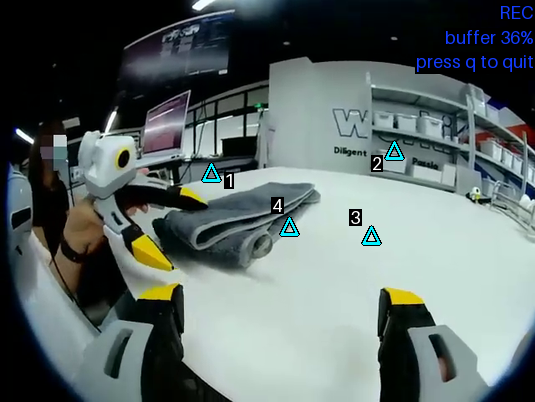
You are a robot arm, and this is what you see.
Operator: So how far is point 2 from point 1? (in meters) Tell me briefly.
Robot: 2.7 m or so.
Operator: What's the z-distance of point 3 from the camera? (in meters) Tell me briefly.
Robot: Maybe 0.3 m.
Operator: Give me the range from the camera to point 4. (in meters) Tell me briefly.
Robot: 0.3 m.
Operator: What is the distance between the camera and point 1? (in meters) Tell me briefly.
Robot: Estimated at 2.3 m.
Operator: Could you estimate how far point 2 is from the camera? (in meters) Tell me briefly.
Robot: I'd estimate 2.1 m.
